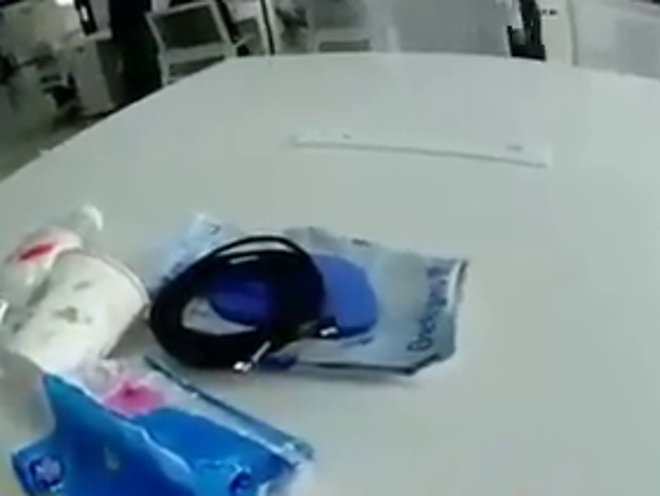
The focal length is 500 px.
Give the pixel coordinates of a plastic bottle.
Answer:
(34, 271)

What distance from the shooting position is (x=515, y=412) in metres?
0.235

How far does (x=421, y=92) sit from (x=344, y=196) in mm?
372

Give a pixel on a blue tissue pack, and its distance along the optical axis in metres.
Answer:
(158, 473), 0.184 metres

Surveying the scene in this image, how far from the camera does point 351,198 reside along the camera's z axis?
44.8 cm

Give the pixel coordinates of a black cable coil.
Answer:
[250, 302]

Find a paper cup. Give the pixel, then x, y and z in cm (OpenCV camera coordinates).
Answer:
(76, 316), at (-14.0, 3.7, 24.7)

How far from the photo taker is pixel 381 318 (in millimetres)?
294

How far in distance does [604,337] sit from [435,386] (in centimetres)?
12.1

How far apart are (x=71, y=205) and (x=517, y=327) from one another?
47.7cm

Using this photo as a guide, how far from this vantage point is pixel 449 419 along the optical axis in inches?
9.25

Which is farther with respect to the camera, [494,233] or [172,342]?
[494,233]

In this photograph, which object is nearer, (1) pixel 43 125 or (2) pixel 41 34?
(1) pixel 43 125

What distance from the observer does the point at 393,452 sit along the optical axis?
221 millimetres

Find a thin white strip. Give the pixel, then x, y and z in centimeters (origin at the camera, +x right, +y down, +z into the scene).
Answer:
(426, 149), at (10.9, -10.9, 53.4)

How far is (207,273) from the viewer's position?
1.069 feet

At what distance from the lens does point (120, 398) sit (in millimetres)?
229

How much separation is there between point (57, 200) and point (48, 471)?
416mm

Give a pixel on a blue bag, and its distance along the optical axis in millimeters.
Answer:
[400,302], 302 millimeters

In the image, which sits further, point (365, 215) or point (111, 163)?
point (111, 163)

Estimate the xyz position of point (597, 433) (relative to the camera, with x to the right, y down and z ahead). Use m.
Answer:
(0.143, 0.089, 0.216)

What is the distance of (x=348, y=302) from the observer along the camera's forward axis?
0.997ft

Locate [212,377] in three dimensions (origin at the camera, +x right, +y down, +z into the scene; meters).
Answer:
(-0.067, 0.074, 0.271)
